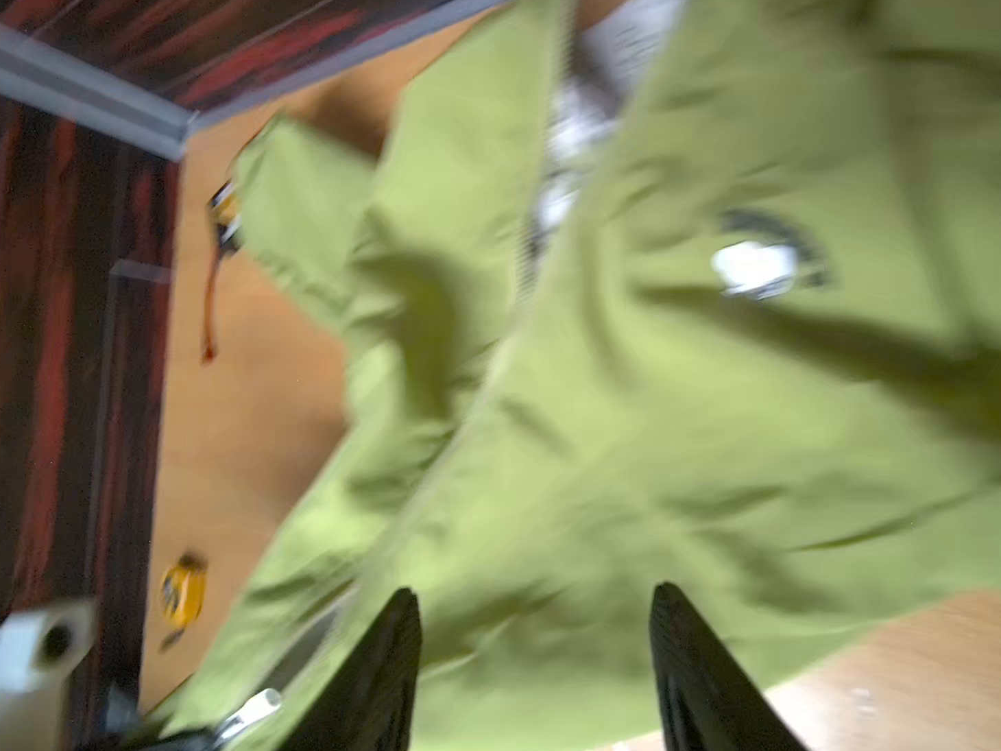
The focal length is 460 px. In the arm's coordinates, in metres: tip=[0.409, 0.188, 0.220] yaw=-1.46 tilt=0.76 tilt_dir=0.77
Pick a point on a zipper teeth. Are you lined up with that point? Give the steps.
Zipper teeth: at (527, 271)
Where the gripper would land, going straight down: (683, 486)
Error right in the image ≈ -0.095 m
Error up in the image ≈ 0.119 m
Image right, in the arm's axes = (cos(yaw), sin(yaw)) = (cos(-1.46), sin(-1.46)) = (0.111, -0.994)
Image up, in the arm's axes = (-sin(yaw), cos(yaw)) = (0.994, 0.111)
Move = error right * image right + error up * image up = -0.095 * (0.111, -0.994) + 0.119 * (0.994, 0.111) = (0.108, 0.108) m
Goal = tip + move = (0.409, 0.188) + (0.108, 0.108) = (0.517, 0.296) m
Distance to move = sqrt(0.108^2 + 0.108^2) = 0.153 m
Lined up (within 0.02 m)? 0.153 >= 0.02, so no
